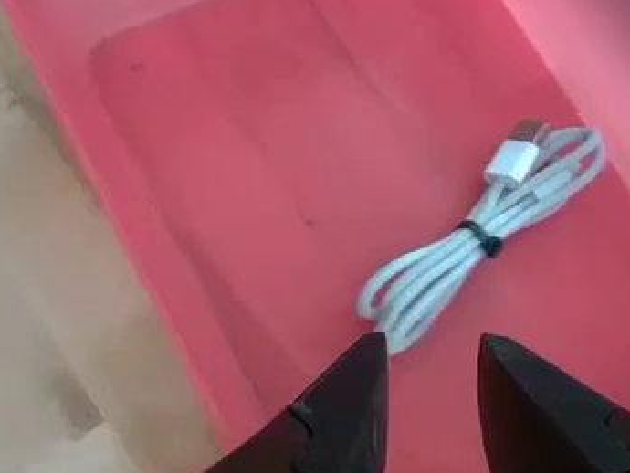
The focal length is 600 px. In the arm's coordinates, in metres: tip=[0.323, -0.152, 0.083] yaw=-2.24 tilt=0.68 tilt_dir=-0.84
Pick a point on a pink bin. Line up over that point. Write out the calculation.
Pink bin: pixel (294, 81)
Spot straight below the gripper: (383, 401)
Gap right in the picture ≈ -0.035 m
Gap up in the picture ≈ 0.117 m
Picture right, in the arm's axes = (cos(yaw), sin(yaw)) = (cos(-2.24), sin(-2.24)) = (-0.620, -0.784)
Picture up, in the arm's axes = (-sin(yaw), cos(yaw)) = (0.784, -0.620)
Move = gap right × picture right + gap up × picture up = -0.035 × (-0.620, -0.784) + 0.117 × (0.784, -0.620) = (0.113, -0.045) m
New position = tip + move = (0.323, -0.152) + (0.113, -0.045) = (0.436, -0.197) m
Length of the move = √(0.113² + (-0.045)²) = 0.122 m
Already lined up (within 0.02 m)? 0.122 ≥ 0.02, so no
